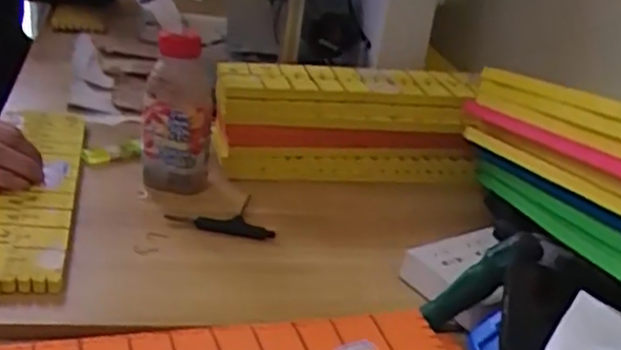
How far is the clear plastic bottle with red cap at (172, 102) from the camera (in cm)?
74.0
